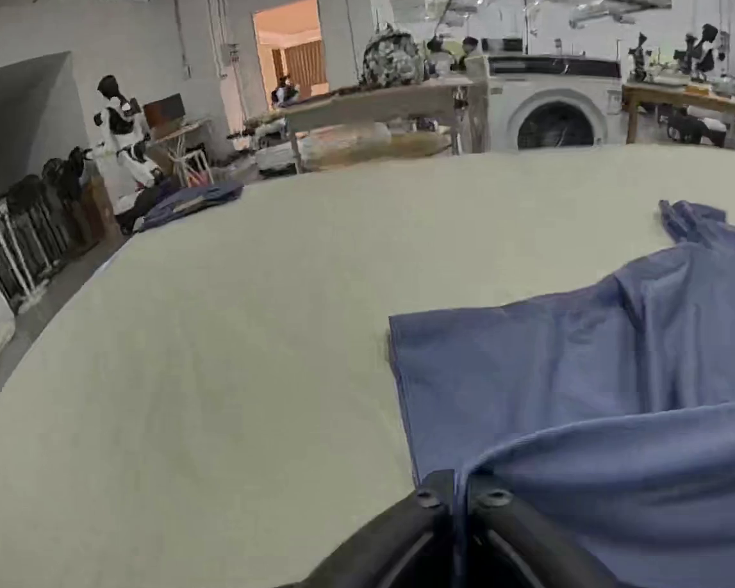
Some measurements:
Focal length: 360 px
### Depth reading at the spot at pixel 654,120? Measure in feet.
13.3 feet

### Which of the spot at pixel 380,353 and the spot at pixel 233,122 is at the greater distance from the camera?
The spot at pixel 233,122

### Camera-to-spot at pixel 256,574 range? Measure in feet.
0.6 feet

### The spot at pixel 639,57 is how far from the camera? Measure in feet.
13.7 feet

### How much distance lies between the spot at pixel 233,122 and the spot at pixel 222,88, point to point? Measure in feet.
2.0 feet

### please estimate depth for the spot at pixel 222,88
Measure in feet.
16.3 feet

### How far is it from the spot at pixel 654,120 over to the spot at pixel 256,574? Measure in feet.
21.5 feet

